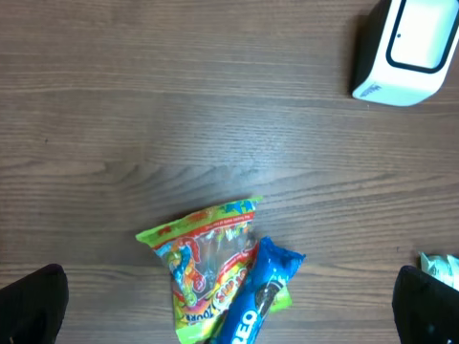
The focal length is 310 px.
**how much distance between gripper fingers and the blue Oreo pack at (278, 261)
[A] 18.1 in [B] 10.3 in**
[B] 10.3 in

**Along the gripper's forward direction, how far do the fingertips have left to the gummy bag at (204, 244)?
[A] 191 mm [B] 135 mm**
[A] 191 mm

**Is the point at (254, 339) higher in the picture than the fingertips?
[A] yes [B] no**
[B] no

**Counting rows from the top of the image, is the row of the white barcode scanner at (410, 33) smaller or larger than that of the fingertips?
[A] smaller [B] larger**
[A] smaller

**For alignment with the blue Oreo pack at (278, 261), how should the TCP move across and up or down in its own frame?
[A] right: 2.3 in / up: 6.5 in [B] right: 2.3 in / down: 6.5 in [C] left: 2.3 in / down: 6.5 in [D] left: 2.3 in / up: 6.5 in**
[B] right: 2.3 in / down: 6.5 in

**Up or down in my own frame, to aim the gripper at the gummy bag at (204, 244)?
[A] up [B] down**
[B] down

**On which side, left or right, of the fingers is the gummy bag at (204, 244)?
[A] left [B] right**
[A] left

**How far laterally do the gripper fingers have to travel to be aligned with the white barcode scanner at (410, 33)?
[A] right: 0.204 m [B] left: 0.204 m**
[A] right: 0.204 m

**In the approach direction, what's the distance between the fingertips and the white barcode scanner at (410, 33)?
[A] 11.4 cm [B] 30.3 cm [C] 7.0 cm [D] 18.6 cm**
[B] 30.3 cm

